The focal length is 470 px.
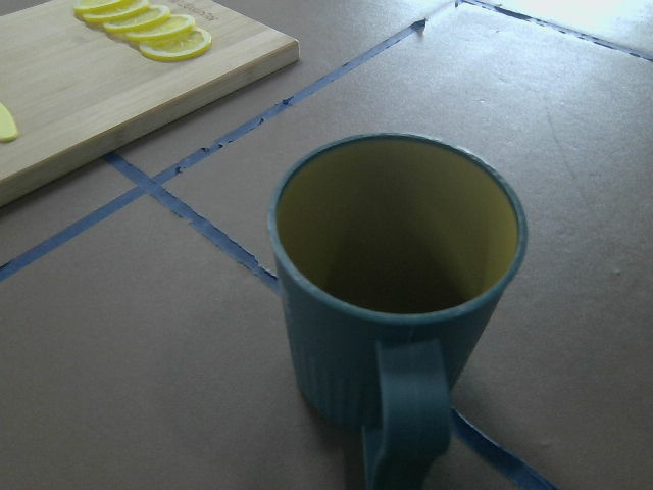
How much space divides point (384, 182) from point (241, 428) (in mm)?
119

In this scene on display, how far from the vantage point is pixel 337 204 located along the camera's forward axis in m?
0.193

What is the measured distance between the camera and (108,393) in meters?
0.211

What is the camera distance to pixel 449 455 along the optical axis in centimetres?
19.3

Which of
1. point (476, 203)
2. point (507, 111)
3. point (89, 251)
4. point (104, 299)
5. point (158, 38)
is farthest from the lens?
point (158, 38)

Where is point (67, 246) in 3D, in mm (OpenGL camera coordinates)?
(-147, 1, -269)

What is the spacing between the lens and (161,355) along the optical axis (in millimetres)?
223

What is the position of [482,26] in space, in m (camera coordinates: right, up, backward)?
(0.148, 0.212, -0.453)

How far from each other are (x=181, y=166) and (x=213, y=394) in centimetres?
16.5

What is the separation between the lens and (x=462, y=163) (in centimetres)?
17.3

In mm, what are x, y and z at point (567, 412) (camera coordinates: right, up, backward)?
(104, -71, -204)

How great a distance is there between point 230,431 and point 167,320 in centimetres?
6.7

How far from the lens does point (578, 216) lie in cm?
28.4

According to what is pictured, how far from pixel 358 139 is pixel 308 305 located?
0.233 feet

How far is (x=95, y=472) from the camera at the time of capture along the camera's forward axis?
0.621 feet

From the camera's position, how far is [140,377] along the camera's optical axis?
216mm

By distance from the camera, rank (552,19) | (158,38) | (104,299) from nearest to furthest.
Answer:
(104,299)
(158,38)
(552,19)

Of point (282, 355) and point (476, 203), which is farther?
point (282, 355)

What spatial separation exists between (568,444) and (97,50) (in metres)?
0.425

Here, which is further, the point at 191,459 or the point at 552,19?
the point at 552,19

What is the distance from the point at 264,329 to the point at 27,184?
185 mm

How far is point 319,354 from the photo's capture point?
0.518ft

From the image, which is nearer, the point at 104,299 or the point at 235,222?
the point at 104,299
